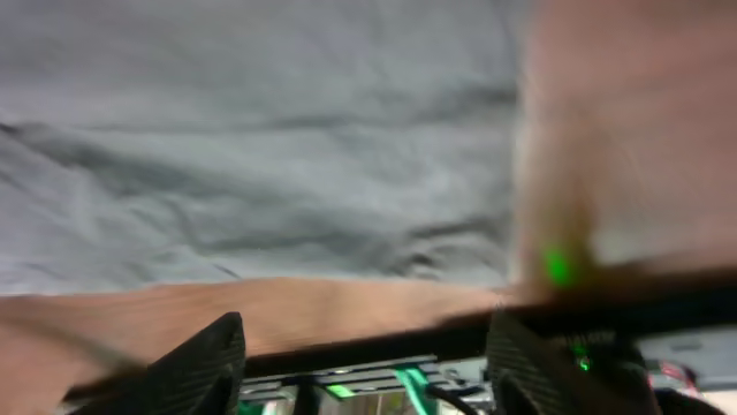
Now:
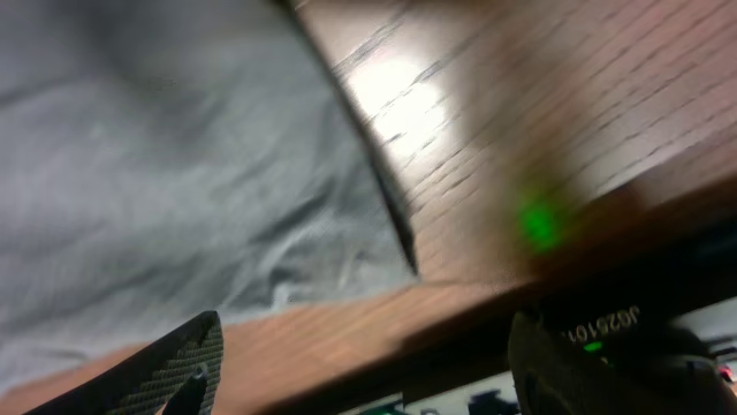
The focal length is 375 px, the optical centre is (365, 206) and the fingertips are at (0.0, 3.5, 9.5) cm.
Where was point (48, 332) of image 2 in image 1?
[240, 256]
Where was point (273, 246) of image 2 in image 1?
[422, 241]
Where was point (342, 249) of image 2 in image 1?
[475, 256]
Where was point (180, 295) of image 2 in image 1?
[346, 255]
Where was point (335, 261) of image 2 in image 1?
[466, 261]
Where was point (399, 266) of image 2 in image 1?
[504, 275]
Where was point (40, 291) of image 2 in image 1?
[249, 228]
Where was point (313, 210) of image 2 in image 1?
[465, 229]
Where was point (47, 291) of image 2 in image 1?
[254, 229]
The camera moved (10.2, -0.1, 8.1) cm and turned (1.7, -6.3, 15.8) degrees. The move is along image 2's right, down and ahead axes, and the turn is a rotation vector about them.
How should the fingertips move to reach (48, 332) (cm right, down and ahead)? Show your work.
Match in image 1: (240, 256)
Lens distortion: small
Corrected for the turn = (240, 256) rotated by (-1.7, 6.3, -15.8) degrees = (303, 292)
Shift in x = 303 − 48 = 255 px
Pixels from centre = 303 − 365 = -62 px
Depth = (focal length × move right − pixels from centre × move ahead) / shift = (375 × 10.2 − (-62) × 8.1) / 255 = (3825 − (-502.2)) / 255 = 4327.2 / 255 = 17.0 cm
Right of the camera ≈ -14.5 cm
Down from the camera ≈ 5.8 cm
From the fingertips = (right, down, depth) − fingertips = (-14.5, 5.8, 17.0) − (0.0, 3.5, 9.5) = (-14.5, 2.3, 7.5) cm
Between the fingers? no
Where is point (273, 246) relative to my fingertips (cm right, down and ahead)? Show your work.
Match in image 1: (422, 241)
Lens distortion: small
Corrected for the turn = (422, 241) rotated by (-1.7, 6.3, -15.8) degrees = (474, 230)
Shift in x = 474 − 273 = 201 px
Pixels from centre = 474 − 365 = 109 px
Depth = (focal length × move right − pixels from centre × move ahead) / shift = (375 × 10.2 − 109 × 8.1) / 201 = (3825 − 882.9) / 201 = 2942.1 / 201 = 14.6 cm
Right of the camera = (x − centre x) × depth / focal length = (273 − 365) × 14.6 / 375 = -3.6 cm
Down from the camera = (y − centre y) × depth / focal length = (246 − 206) × 14.6 / 375 = 1.6 cm
From the fingertips = (right, down, depth) − fingertips = (-3.6, 1.6, 14.6) − (0.0, 3.5, 9.5) = (-3.6, -1.9, 5.1) cm
Between the fingers? no
